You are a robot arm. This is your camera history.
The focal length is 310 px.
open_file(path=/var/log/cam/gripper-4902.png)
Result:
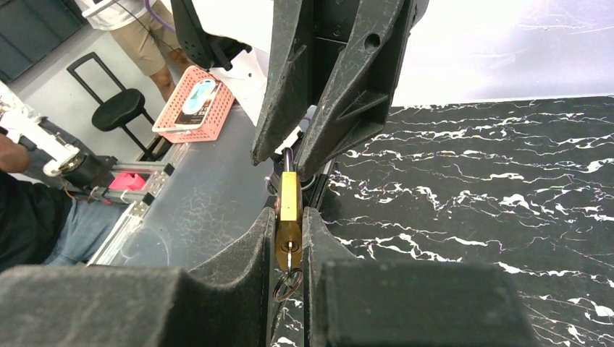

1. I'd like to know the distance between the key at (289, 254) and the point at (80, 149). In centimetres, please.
116 centimeters.
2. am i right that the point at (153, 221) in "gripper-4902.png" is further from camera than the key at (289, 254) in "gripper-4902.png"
Yes.
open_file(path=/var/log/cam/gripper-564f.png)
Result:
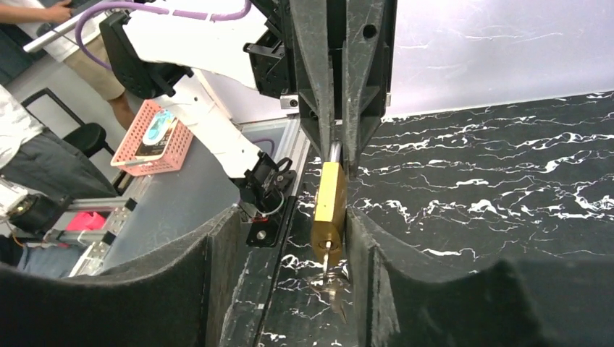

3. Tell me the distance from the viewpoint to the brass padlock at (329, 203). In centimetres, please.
12 centimeters.
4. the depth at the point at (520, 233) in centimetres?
49 centimeters.
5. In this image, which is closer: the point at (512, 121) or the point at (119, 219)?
The point at (512, 121).
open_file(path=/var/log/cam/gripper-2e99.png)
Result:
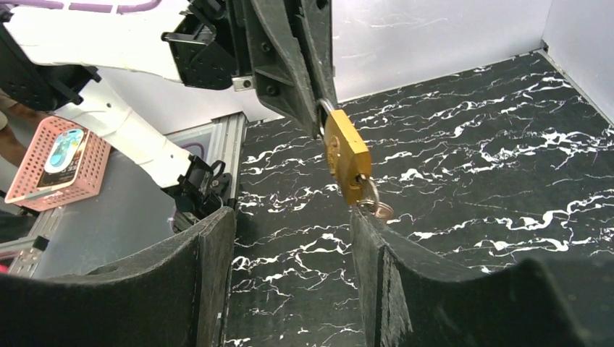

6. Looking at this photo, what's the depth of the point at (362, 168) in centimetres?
14 centimeters.
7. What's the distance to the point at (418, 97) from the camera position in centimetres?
71 centimeters.
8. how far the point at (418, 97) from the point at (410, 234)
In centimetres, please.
34 centimeters.
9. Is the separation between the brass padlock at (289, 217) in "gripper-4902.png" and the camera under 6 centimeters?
No.
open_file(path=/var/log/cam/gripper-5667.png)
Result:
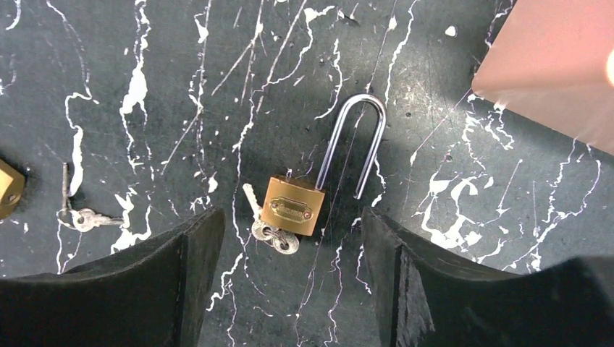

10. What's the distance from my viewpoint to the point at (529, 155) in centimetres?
15 centimeters.
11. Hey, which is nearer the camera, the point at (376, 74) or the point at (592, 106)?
The point at (592, 106).
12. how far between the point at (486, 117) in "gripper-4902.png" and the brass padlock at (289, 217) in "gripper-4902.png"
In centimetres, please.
68 centimeters.
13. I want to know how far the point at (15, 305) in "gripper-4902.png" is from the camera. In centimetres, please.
3 centimeters.
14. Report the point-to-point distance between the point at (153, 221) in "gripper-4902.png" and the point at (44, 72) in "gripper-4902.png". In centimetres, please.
166 centimeters.
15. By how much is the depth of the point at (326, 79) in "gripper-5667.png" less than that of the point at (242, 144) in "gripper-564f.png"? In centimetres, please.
41 centimeters.
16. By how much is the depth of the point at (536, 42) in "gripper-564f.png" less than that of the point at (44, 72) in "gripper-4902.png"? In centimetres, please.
122 centimeters.
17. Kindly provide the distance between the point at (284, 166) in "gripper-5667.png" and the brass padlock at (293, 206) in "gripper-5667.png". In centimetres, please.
2 centimeters.
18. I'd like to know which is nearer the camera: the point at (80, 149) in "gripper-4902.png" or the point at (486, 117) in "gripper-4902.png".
The point at (486, 117) in "gripper-4902.png".
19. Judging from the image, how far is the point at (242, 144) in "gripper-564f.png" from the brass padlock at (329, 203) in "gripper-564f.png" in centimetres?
47 centimeters.
